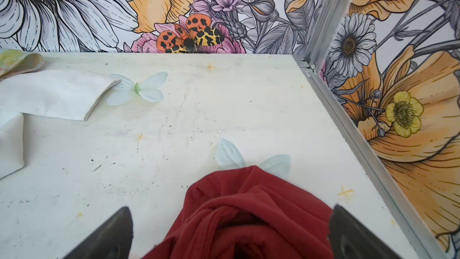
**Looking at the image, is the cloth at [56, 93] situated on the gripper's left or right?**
Left.

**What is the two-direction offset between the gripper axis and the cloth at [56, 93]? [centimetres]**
26.5 centimetres to the left; 3.6 centimetres down.

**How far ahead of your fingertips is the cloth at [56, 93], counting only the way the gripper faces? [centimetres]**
22.0 centimetres.

